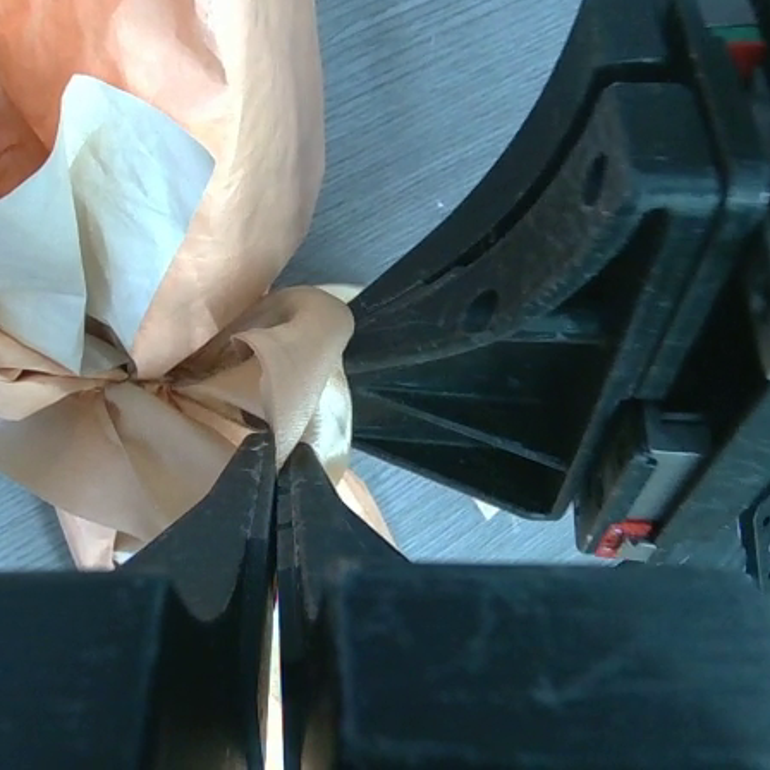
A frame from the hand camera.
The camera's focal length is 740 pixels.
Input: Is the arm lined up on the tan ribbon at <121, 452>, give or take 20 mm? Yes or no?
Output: no
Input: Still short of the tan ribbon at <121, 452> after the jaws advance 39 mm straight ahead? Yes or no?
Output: no
